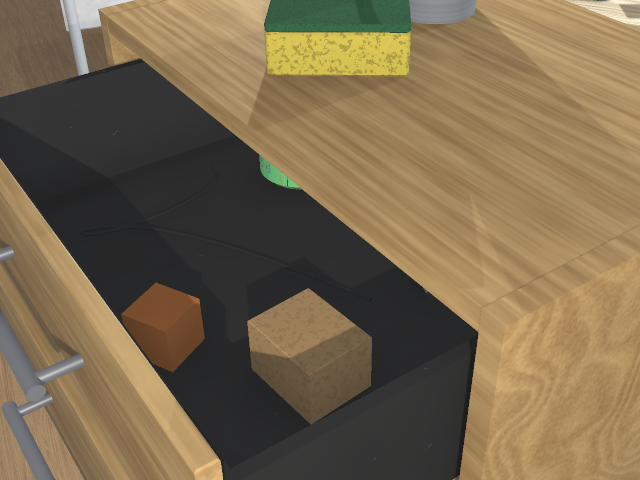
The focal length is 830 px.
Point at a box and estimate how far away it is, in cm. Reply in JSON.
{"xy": [310, 354], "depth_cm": 49.2}
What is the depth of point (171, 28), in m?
0.653
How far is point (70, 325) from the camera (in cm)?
46.1
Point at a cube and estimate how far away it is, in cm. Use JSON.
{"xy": [165, 325], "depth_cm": 52.6}
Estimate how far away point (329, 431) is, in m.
0.378
